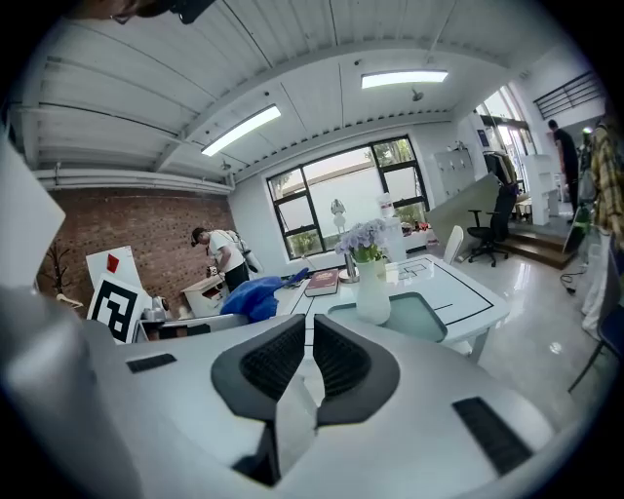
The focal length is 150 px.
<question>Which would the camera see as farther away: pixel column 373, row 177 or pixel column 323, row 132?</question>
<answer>Pixel column 373, row 177.</answer>
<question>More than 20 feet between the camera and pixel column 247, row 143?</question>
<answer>No.</answer>
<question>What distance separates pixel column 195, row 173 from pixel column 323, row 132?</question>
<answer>9.3 feet.</answer>
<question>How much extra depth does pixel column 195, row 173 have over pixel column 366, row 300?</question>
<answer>6.9 feet.</answer>
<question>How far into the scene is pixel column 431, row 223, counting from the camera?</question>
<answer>6.5 feet.</answer>
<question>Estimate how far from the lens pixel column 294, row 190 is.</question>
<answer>11.1 feet.</answer>
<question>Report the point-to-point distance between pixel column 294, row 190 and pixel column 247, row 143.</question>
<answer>4.8 feet.</answer>
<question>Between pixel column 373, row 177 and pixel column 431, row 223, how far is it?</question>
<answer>5.2 feet.</answer>
